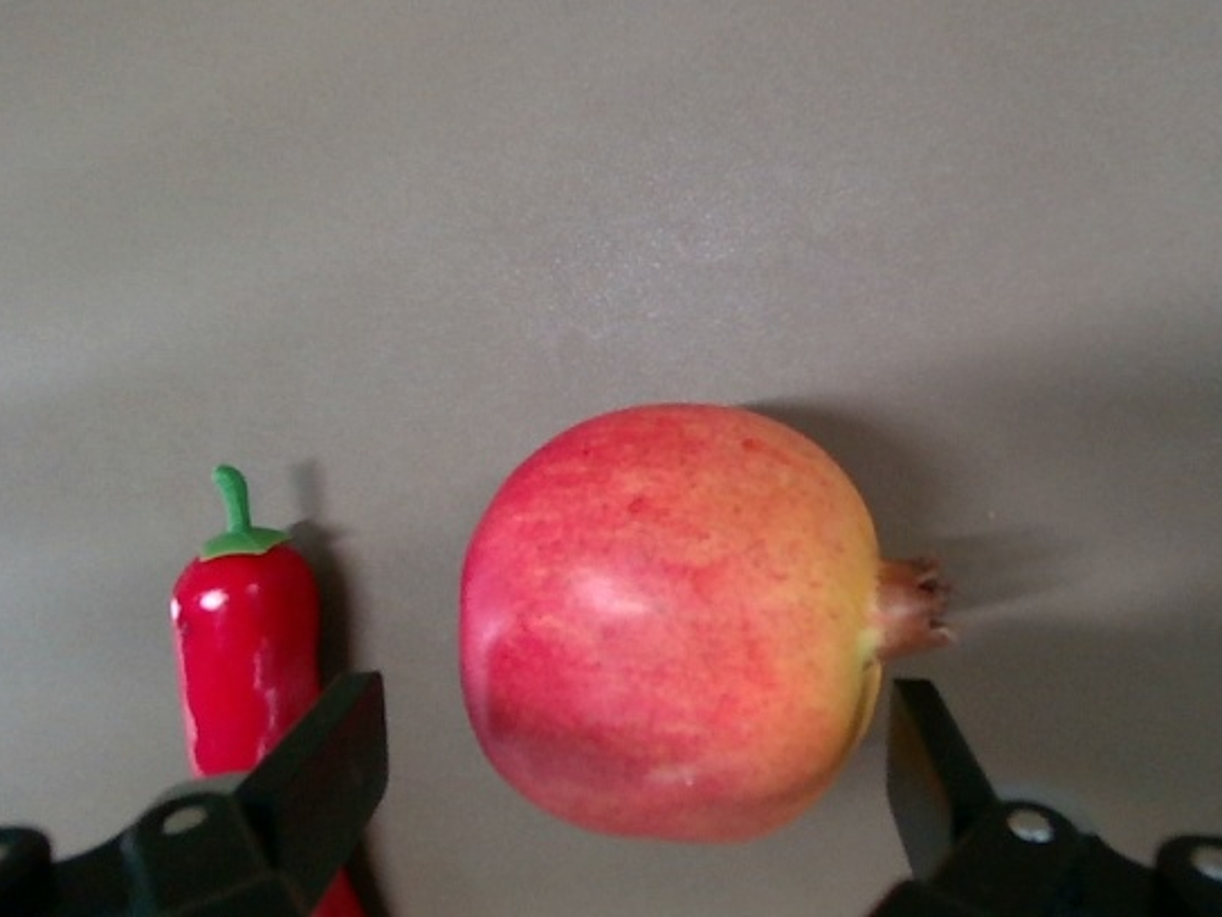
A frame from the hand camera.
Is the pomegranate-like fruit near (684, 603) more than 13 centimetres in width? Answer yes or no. no
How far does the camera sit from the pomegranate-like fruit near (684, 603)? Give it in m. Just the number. 0.128
